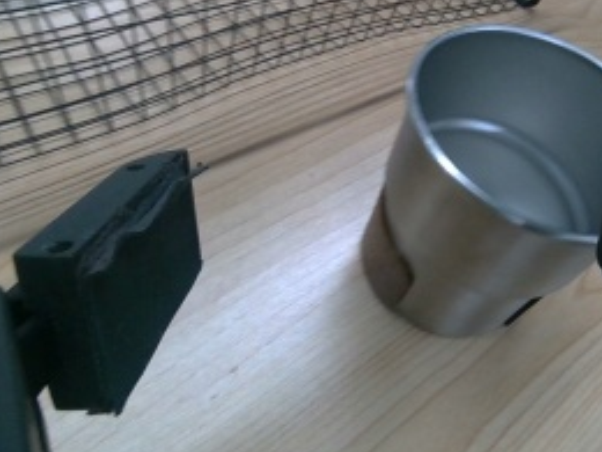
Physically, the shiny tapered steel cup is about one hundred six millimetres in length.
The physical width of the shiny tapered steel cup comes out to fifty-nine millimetres.
